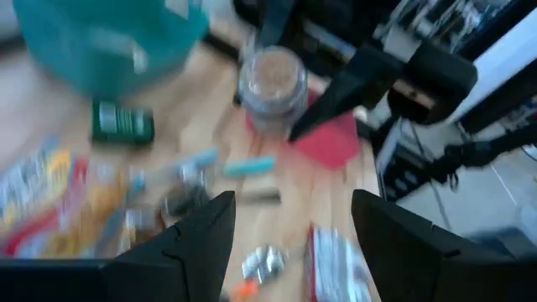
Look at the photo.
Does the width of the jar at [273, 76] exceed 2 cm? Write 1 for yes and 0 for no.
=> 1
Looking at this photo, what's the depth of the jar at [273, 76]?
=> Around 14.4 cm.
